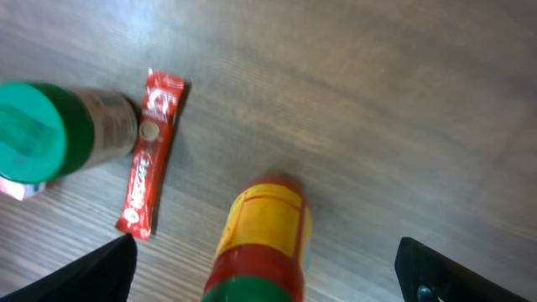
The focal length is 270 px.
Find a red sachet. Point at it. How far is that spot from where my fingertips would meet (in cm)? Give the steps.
Where the fingertips would meet: at (265, 250), depth ≈ 9.5 cm
Red sachet: at (150, 171), depth ≈ 24.2 cm
Ahead = object depth - fingertip depth = 24.2 - 9.5 = 14.7 cm
Right of the fingertips ≈ -10.3 cm
Down from the fingertips ≈ -1.6 cm
Distance = √(ahead² + right² + down²) = √(14.7² + (-10.3)² + (-1.6)²) = 18.0 cm
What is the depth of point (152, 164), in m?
0.24
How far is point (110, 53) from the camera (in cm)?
24.0
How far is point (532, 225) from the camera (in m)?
0.23
